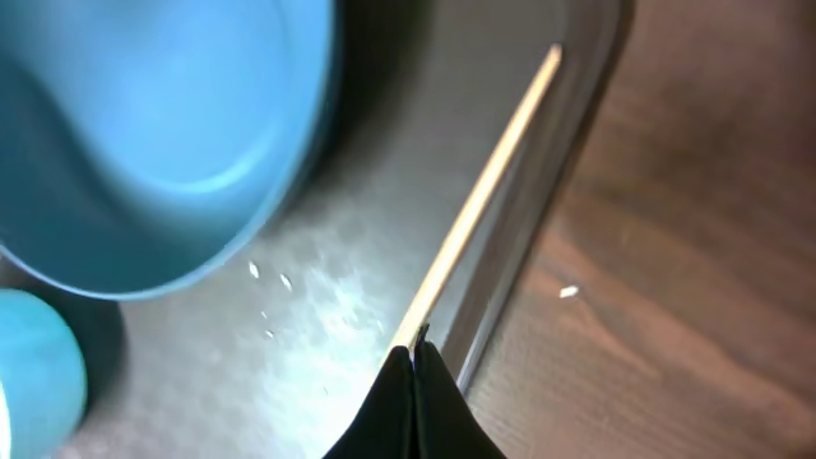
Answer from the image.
Would the gripper have to move left or right to meet the blue dish at [166, 93]?

left

how far up or down should you move the gripper, in its own frame, to line up on the blue dish at [166, 93]?

up: 47 mm

